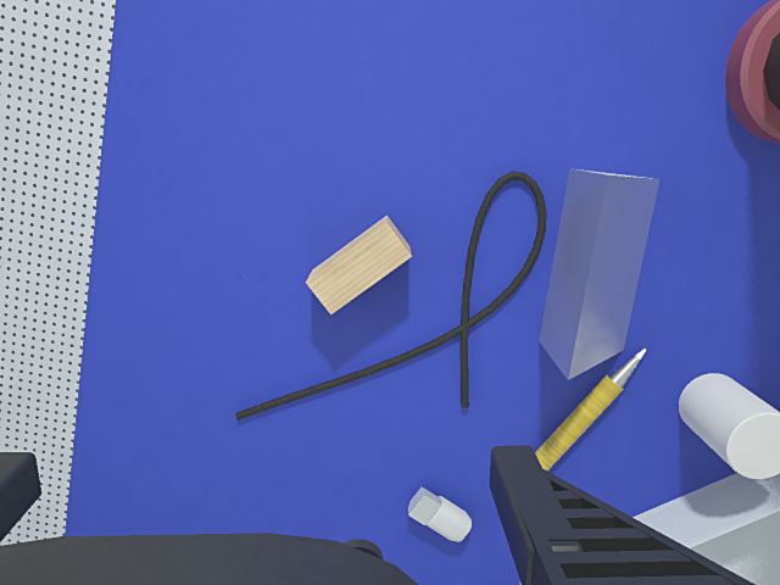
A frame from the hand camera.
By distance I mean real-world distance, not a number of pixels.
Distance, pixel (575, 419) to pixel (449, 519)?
around 11 cm

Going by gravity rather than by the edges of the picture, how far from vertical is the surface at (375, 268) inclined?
around 90 deg

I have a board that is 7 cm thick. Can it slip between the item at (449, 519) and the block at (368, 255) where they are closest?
yes

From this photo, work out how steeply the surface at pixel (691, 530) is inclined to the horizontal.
around 90 deg

